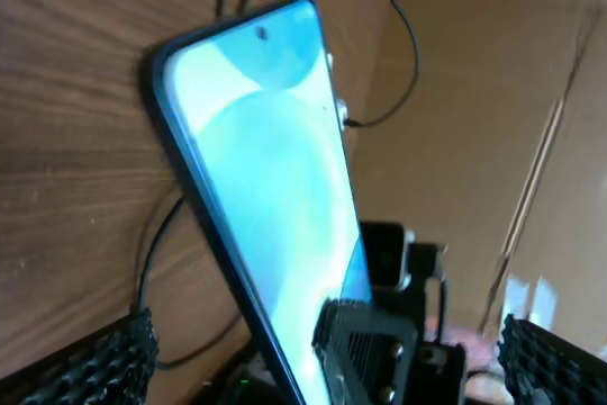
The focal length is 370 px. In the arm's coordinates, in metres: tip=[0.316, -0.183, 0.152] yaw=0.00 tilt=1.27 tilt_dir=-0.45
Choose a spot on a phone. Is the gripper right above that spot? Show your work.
Phone: pixel (239, 99)
Going straight down, the gripper lands at: (263, 308)
Error right in the image ≈ 0.029 m (measured in the arm's xy plane; from this camera angle, the point appears left of the landing spot)
Error up in the image ≈ 0.044 m
Image right, in the arm's axes = (cos(yaw), sin(yaw)) = (cos(0.00), sin(0.00)) = (1.000, 0.000)
Image up, in the arm's axes = (-sin(yaw), cos(yaw)) = (0.000, 1.000)
Move = error right · image right + error up · image up = 0.029 · (1.000, 0.000) + 0.044 · (0.000, 1.000) = (0.029, 0.044) m
Target = tip + move = (0.316, -0.183) + (0.029, 0.044) = (0.345, -0.139) m
Distance to move = √(0.029² + 0.044²) = 0.053 m
Lined up (within 0.02 m)? 0.053 ≥ 0.02, so no
